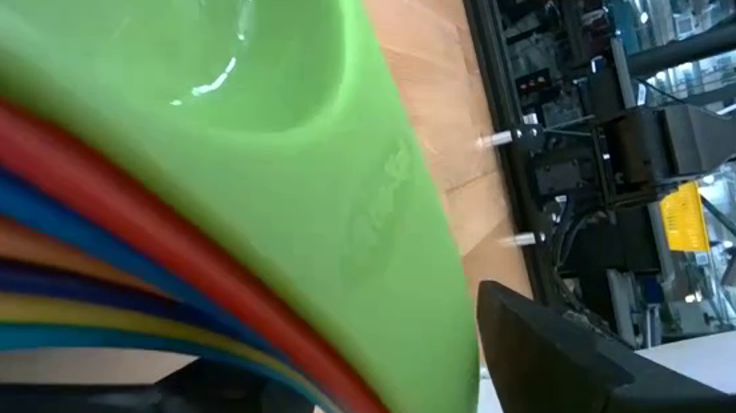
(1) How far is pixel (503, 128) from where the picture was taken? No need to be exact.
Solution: 467mm
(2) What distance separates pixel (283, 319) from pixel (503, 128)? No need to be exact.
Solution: 447mm
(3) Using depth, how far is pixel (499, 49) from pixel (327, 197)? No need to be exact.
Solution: 469mm
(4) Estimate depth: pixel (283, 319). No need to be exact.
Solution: 60mm
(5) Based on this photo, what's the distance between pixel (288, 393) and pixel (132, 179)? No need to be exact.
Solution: 42mm
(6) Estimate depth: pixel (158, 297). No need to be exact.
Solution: 62mm
